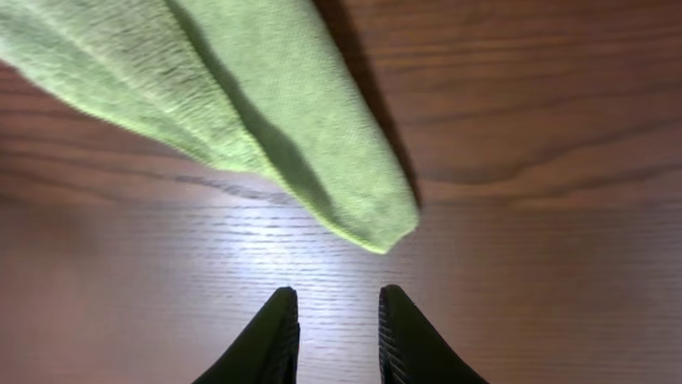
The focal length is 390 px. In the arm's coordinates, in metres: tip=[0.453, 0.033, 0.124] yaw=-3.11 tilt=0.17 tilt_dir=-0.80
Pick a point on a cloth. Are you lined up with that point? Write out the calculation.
Cloth: at (180, 44)
Spot straight below the gripper: (359, 174)
Gap right in the picture ≈ -0.083 m
Gap up in the picture ≈ 0.065 m
Picture right, in the arm's axes = (cos(yaw), sin(yaw)) = (cos(-3.11), sin(-3.11)) = (-1.000, -0.032)
Picture up, in the arm's axes = (-sin(yaw), cos(yaw)) = (0.032, -1.000)
Move = gap right * picture right + gap up * picture up = -0.083 * (-1.000, -0.032) + 0.065 * (0.032, -1.000) = (0.085, -0.062) m
Goal = tip + move = (0.453, 0.033) + (0.085, -0.062) = (0.538, -0.029) m
Distance to move = sqrt(0.085^2 + (-0.062)^2) = 0.105 m
Lined up (within 0.02 m)? 0.105 >= 0.02, so no
